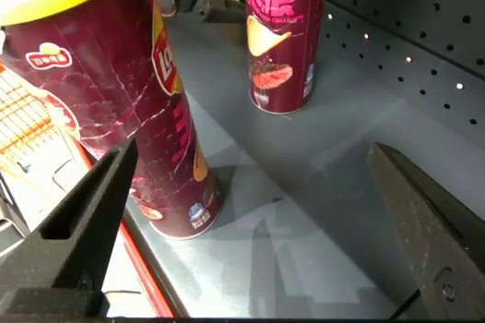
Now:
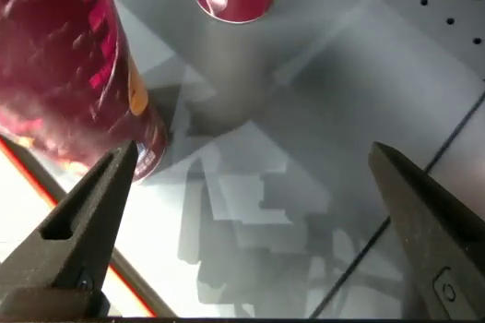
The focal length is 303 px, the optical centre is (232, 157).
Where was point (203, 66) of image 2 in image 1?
[255, 152]
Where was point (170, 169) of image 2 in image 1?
[220, 228]
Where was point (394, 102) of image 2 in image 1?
hidden
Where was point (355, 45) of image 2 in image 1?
[385, 139]
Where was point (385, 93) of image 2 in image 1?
hidden
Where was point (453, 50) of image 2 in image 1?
[482, 145]
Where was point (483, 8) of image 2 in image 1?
out of view
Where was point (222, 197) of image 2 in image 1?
[259, 256]
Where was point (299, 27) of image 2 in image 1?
[335, 124]
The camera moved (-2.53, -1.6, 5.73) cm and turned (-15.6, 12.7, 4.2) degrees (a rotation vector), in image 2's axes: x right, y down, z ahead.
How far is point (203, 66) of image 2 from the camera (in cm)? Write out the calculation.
In image 1: (255, 152)
Lens distortion: small
With the camera's turn undone = (255, 152) rotated by (15.6, -12.7, -4.2) degrees = (183, 67)
Shift in x = 183 − 203 = -20 px
Pixels from centre = 183 − 232 = -49 px
Depth = (focal length × move right − pixels from centre × move ahead) ÷ shift = (303 × (-2.53) − (-49) × 5.73) ÷ (-20) = (-766.59 − (-280.77)) ÷ (-20) = -485.82 ÷ (-20) = 24.3 cm
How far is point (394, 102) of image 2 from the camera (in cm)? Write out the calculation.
In image 1: hidden, so can't triangulate
Estimated depth ≈ 25.2 cm
